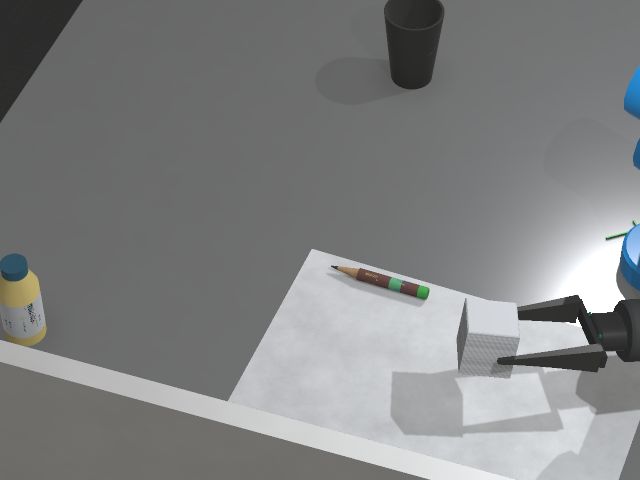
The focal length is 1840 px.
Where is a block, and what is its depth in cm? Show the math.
Location: (487, 337)
Edges: (484, 375), (491, 301)
Size in pixels = sqrt((491 - 484)**2 + (375 - 301)**2) = 74 px
True size ~ 7.5 cm
Distance from the camera = focal length * true size / size in pixels = 1840 * 7.5 / 74 = 186.5 cm
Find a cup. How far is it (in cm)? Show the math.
Location: (413, 40)
Edges: (388, 45), (438, 45)
Size in pixels = 438 - 388 = 50 px
True size ~ 6.3 cm
Distance from the camera = focal length * true size / size in pixels = 1840 * 6.3 / 50 = 231.8 cm
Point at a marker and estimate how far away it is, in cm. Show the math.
Location: (386, 282)
Edges: (331, 266), (428, 294)
Size in pixels = sqrt((428 - 331)**2 + (294 - 266)**2) = 101 px
True size ~ 12.1 cm
Distance from the camera = focal length * true size / size in pixels = 1840 * 12.1 / 101 = 220.4 cm
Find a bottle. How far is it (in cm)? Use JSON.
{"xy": [20, 302], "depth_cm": 202.8}
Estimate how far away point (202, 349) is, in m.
2.078
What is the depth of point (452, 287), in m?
2.142
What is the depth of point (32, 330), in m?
2.067
